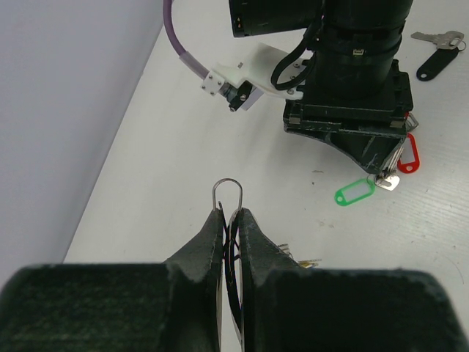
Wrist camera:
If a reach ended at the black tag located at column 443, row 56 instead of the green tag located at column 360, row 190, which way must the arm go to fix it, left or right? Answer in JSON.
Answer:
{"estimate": "left"}
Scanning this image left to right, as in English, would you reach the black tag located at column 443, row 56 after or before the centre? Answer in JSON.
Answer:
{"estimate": "after"}
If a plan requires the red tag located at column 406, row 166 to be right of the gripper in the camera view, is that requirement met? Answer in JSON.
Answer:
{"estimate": "yes"}
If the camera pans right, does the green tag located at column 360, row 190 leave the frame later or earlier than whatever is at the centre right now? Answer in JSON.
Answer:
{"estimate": "later"}
